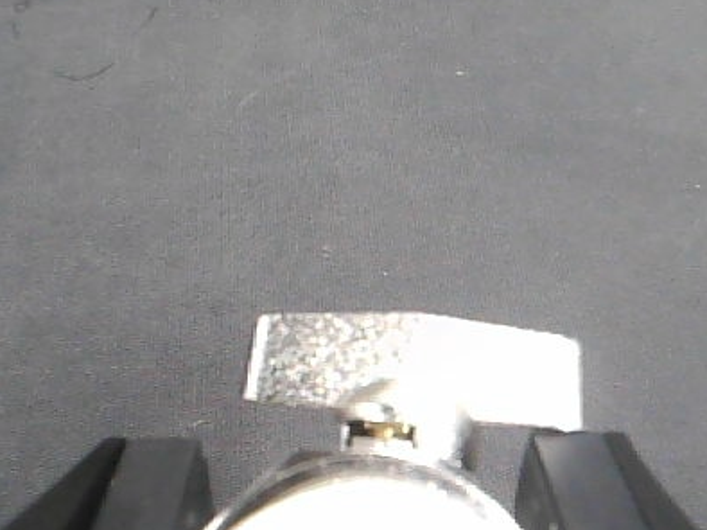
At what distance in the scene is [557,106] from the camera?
1.964ft

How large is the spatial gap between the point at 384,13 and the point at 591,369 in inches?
12.68

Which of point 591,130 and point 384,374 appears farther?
point 591,130

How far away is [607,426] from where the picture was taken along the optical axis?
0.456 m

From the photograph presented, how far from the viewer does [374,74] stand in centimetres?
61.8

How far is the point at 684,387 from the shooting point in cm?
47.1

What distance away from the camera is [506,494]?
1.280ft

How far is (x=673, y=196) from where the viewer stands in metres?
0.551

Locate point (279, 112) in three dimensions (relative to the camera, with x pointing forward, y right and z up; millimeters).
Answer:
(595, -50, 103)

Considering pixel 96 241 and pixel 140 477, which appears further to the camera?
pixel 96 241

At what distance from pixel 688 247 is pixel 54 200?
384 mm

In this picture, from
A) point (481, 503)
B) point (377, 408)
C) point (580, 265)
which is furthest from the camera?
point (580, 265)

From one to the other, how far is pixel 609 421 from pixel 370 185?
202mm

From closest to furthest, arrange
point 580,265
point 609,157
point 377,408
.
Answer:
point 377,408 → point 580,265 → point 609,157

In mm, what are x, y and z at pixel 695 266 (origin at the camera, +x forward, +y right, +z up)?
(519, 199, -1)

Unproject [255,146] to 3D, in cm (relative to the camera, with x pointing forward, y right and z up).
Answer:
(57.6, -6.4, 7.8)

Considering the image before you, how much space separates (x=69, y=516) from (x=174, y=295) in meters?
0.413

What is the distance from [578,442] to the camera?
111 millimetres

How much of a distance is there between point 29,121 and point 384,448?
53.2 centimetres

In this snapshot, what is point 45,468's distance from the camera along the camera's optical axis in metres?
0.440

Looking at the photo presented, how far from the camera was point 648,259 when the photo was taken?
0.522m

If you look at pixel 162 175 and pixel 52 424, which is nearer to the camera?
pixel 52 424

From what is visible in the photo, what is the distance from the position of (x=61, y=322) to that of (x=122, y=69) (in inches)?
8.31
